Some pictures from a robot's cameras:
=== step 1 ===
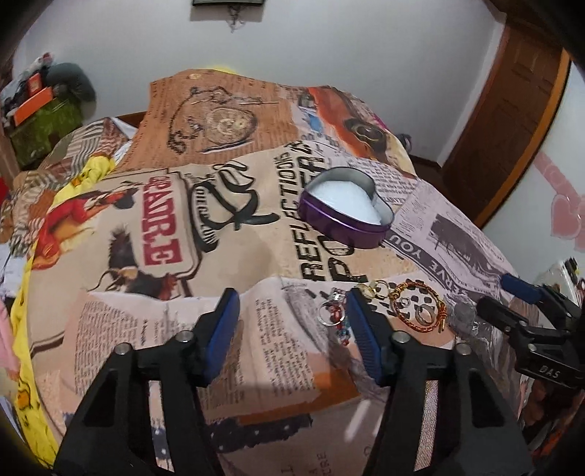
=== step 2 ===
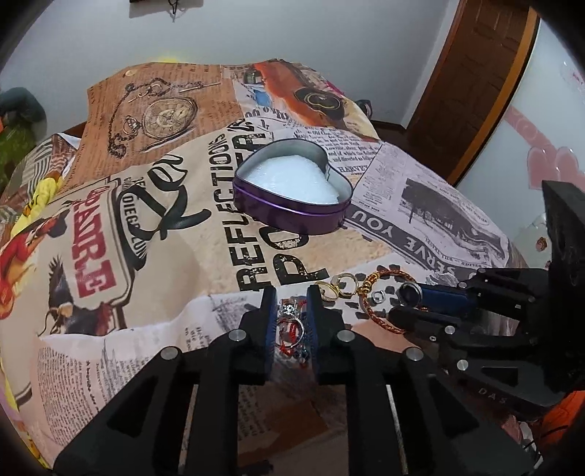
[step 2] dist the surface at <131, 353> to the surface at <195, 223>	11.0 cm
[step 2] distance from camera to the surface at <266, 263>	15.8 cm
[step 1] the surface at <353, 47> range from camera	100.9 cm
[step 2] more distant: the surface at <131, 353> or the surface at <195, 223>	the surface at <195, 223>
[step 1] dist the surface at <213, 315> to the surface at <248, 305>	6.8 cm
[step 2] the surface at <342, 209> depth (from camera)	18.0 cm
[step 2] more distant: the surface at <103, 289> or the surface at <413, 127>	the surface at <413, 127>
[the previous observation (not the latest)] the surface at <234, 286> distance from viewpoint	17.4 cm
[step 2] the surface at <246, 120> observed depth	34.6 cm
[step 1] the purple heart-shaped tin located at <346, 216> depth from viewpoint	20.8 cm
